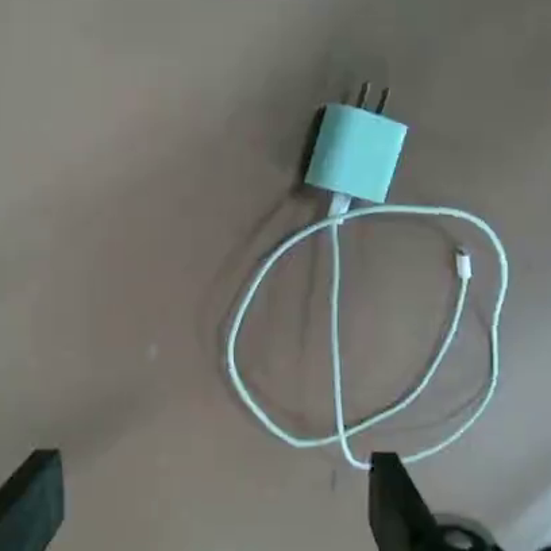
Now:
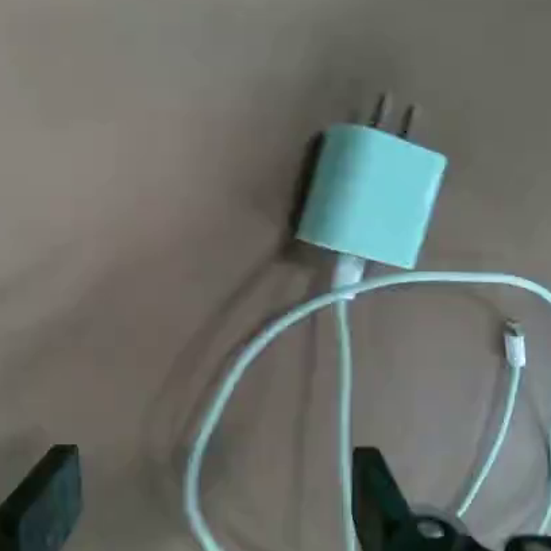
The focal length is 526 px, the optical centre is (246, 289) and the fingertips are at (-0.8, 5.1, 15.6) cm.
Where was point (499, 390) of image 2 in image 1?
[451, 297]
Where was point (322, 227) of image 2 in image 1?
[322, 174]
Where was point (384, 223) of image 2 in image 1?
[364, 172]
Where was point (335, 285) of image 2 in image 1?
[330, 214]
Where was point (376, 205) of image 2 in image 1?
[358, 160]
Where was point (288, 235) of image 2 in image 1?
[299, 180]
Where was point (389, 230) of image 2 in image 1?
[368, 176]
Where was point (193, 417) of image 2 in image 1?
[233, 304]
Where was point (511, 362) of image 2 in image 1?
[460, 275]
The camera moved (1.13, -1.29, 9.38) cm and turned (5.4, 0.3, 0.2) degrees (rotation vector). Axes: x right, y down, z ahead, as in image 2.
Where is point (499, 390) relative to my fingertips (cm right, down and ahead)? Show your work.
Match in image 1: (451, 297)
Lens distortion: small
With the camera's turn undone = (451, 297) rotated by (-5.4, -0.3, -0.2) degrees = (449, 346)
Shift in x = 449 - 499 = -50 px
Pixels from centre = 449 - 246 = 203 px
Depth = (focal length × move right - pixels from centre × move ahead) / shift = (526 × 1.13 - 203 × 9.38) / (-50) = (594.38 - 1904.14) / (-50) = -1309.76 / (-50) = 26.2 cm
Right of the camera = (x - centre x) × depth / focal length = (499 - 246) × 26.2 / 526 = 12.6 cm
Down from the camera = (y - centre y) × depth / focal length = (390 - 289) × 26.2 / 526 = 5.0 cm
From the fingertips = (right, down, depth) - fingertips = (12.6, 5.0, 26.2) - (-0.8, 5.1, 15.6) = (13.4, -0.1, 10.6) cm
Between the fingers? no
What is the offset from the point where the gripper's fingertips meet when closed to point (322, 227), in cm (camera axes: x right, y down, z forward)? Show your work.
Match in image 1: (322, 174)
Lens distortion: small
With the camera's turn undone = (322, 174) rotated by (-5.4, -0.3, -0.2) degrees = (318, 225)
Shift in x = 318 - 322 = -4 px, too small to triangulate
Depth by eye ≈ 18.0 cm
Right of the camera = (x - centre x) × depth / focal length = (322 - 246) × 18.0 / 526 = 2.6 cm
Down from the camera = (y - centre y) × depth / focal length = (227 - 289) × 18.0 / 526 = -2.1 cm
From the fingertips = (right, down, depth) - fingertips = (2.6, -2.1, 18.0) - (-0.8, 5.1, 15.6) = (3.4, -7.2, 2.4) cm
Between the fingers? no
